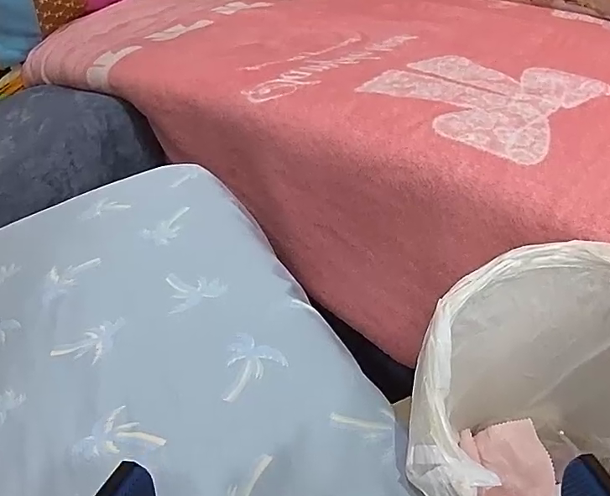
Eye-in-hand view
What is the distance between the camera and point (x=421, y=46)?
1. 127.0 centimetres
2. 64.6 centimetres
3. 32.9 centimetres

2. 64.6 centimetres

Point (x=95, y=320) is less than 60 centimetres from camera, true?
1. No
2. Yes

2. Yes

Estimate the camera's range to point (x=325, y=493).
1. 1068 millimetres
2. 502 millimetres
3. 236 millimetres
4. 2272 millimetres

3. 236 millimetres

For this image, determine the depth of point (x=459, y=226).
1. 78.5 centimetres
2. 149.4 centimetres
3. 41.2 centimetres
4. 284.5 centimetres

3. 41.2 centimetres

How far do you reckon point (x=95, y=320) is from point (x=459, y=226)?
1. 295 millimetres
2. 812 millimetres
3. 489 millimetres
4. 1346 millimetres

1. 295 millimetres

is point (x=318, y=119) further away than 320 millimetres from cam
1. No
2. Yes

2. Yes

